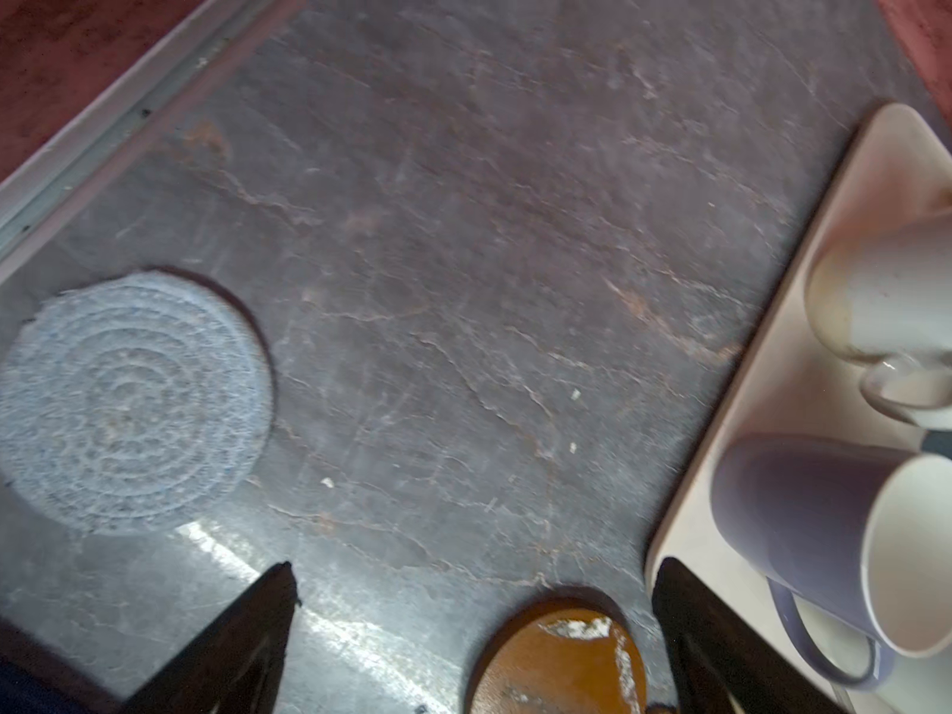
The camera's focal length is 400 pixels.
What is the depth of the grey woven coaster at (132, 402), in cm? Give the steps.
Actual size ≈ 10.5 cm
Edges: (97, 283), (164, 529)
Size in the image = √((164 − 97)² + (529 − 283)²) = 255 px
Distance = focal length × actual size / size in the image = 400 × 10.5 / 255 = 16.5 cm
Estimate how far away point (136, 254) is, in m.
0.18
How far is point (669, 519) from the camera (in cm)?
24.4
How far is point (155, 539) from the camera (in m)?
0.18
